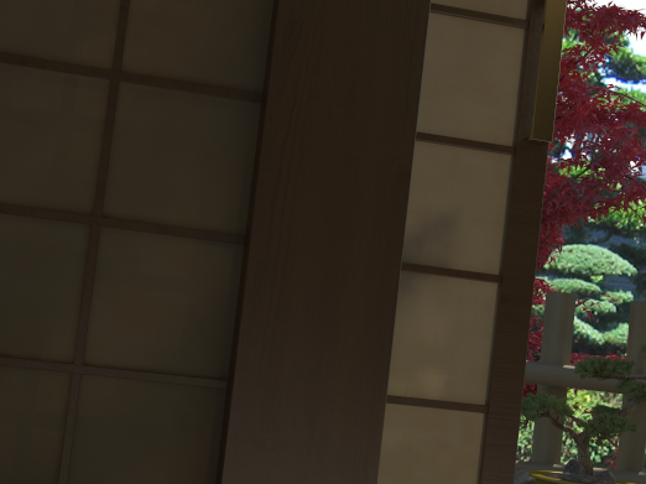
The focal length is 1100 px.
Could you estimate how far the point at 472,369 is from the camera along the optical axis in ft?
6.80

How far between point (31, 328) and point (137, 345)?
18cm

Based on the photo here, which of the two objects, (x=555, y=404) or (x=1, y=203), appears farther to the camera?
(x=555, y=404)

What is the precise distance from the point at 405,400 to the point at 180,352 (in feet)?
1.46

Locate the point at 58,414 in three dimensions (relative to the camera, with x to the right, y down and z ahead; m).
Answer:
(-0.44, 0.29, 1.83)

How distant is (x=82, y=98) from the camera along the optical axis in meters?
1.88

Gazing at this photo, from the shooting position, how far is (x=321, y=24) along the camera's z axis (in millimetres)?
1860

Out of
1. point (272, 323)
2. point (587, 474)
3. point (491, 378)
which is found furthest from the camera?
point (587, 474)

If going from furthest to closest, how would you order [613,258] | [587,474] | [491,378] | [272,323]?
1. [613,258]
2. [587,474]
3. [491,378]
4. [272,323]

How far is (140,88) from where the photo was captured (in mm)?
1894

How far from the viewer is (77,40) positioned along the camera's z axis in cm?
188

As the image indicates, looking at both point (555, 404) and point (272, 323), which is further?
point (555, 404)

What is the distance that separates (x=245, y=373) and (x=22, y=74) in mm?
623

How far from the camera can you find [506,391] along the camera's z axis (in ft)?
6.79

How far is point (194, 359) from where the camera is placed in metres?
1.88

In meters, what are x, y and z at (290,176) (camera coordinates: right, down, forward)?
(-0.05, -0.11, 1.83)

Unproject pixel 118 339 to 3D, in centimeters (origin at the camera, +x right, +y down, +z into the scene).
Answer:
(-34, 17, 186)

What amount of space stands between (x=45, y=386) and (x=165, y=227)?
0.33m

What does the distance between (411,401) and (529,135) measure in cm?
56

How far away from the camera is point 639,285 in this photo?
8.63m

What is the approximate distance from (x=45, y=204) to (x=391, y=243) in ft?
1.91

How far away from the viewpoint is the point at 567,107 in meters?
6.00

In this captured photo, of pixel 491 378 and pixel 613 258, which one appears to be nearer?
pixel 491 378
